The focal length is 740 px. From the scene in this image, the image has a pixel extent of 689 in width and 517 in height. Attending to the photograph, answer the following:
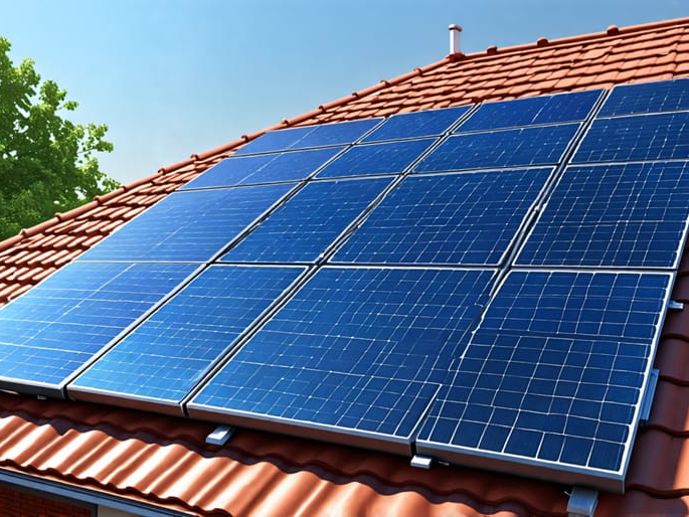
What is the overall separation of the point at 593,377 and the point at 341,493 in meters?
1.55

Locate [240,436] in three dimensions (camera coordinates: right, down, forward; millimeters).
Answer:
(-702, 1202, 4974)

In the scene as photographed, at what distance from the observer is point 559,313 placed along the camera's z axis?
184 inches

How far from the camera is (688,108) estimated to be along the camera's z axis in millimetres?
7103

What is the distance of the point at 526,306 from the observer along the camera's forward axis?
15.8 feet

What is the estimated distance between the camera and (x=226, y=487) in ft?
14.8

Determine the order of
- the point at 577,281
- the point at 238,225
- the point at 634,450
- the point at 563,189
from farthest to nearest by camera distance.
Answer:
the point at 238,225 > the point at 563,189 > the point at 577,281 > the point at 634,450

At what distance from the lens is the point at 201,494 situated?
4474 millimetres

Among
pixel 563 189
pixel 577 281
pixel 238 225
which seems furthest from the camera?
pixel 238 225

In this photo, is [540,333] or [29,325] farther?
[29,325]

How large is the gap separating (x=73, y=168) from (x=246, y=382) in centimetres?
2767

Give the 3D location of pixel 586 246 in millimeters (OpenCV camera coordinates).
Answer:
(1699, -81, 5262)

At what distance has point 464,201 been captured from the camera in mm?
6386

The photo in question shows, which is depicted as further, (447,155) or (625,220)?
(447,155)

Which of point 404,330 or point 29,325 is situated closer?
point 404,330

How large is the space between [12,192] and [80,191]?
3.85m

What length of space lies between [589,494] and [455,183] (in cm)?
367

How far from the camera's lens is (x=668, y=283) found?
4.67 metres

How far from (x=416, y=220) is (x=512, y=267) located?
1237mm

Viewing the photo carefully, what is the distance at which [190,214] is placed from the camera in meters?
8.18

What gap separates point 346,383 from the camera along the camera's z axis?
467 cm

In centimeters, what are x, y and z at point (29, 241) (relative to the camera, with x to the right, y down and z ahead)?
(-431, -23, 993)

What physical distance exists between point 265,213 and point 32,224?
20.6 metres
